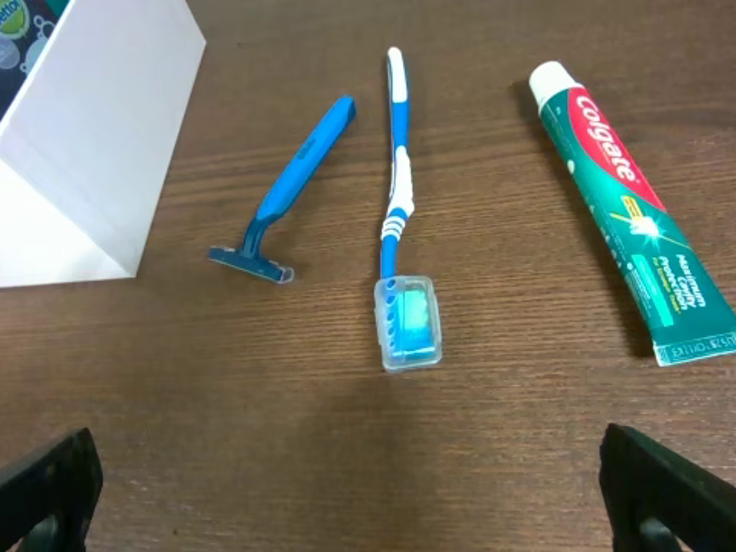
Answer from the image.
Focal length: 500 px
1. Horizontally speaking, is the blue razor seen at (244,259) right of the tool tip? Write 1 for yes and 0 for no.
0
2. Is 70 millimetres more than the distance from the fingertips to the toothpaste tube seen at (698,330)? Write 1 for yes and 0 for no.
0
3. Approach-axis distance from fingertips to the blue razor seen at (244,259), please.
About 14.1 centimetres.
